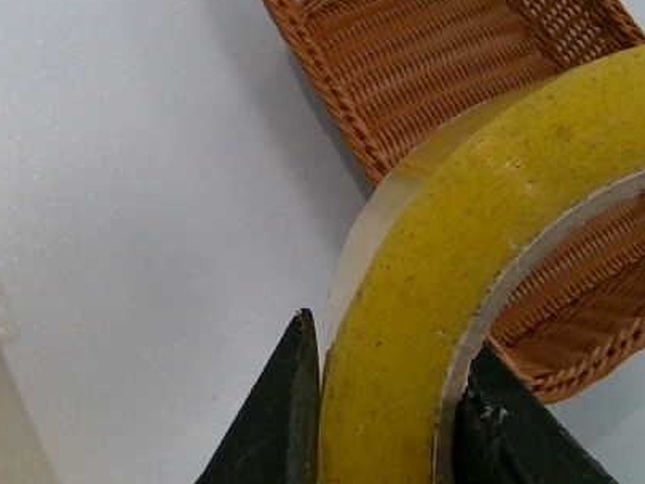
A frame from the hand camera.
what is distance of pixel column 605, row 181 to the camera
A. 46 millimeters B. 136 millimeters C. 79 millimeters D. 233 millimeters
C. 79 millimeters
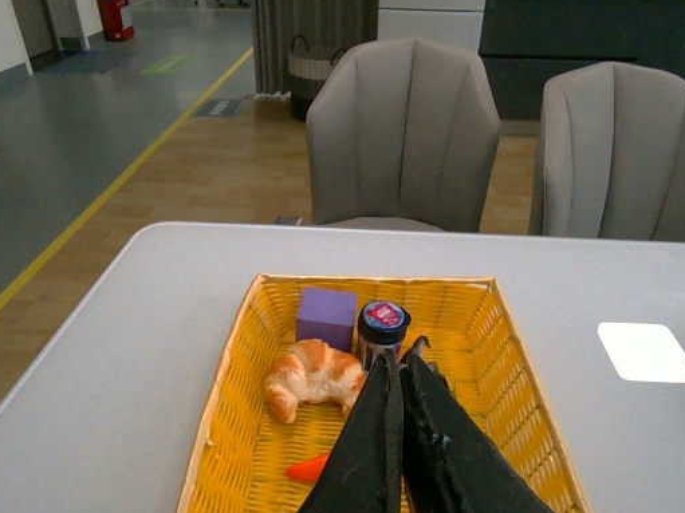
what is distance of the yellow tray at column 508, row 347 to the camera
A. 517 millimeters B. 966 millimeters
A. 517 millimeters
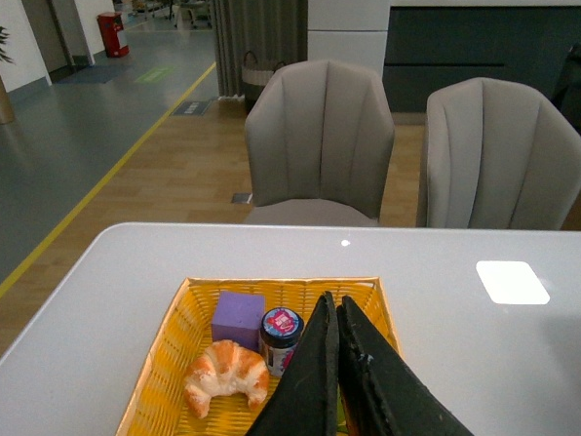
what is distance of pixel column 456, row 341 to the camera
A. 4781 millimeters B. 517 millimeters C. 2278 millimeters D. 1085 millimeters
B. 517 millimeters
